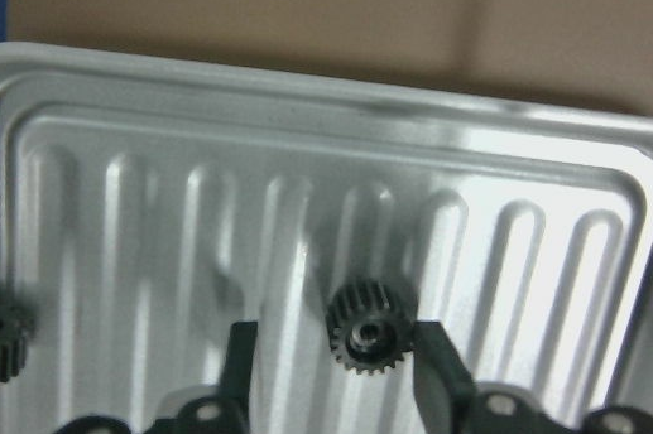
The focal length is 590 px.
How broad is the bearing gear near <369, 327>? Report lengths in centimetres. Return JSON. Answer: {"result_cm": 2.0}
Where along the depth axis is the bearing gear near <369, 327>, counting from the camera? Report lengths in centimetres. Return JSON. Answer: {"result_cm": 14.9}
